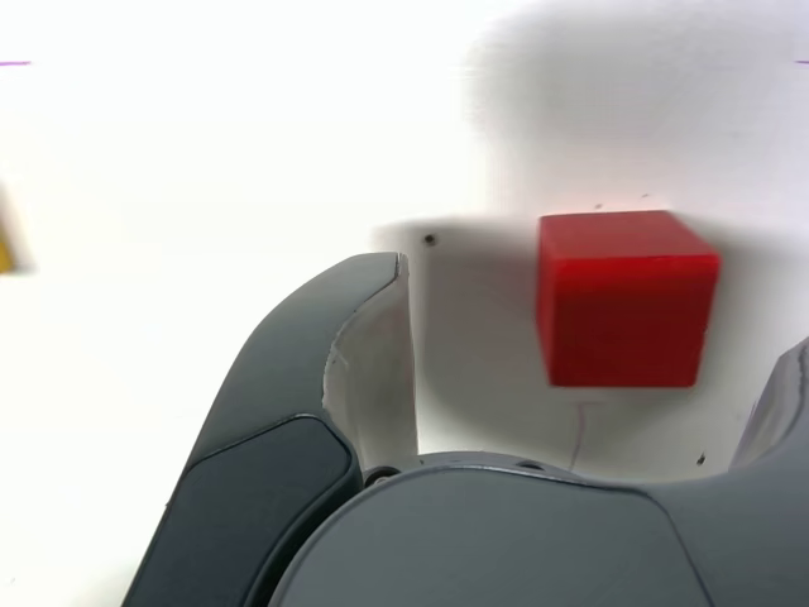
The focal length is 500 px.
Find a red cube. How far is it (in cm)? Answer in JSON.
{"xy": [625, 297], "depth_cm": 12.9}
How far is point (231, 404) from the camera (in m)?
0.079
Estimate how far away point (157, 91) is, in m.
0.162
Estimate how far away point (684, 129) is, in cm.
14.5
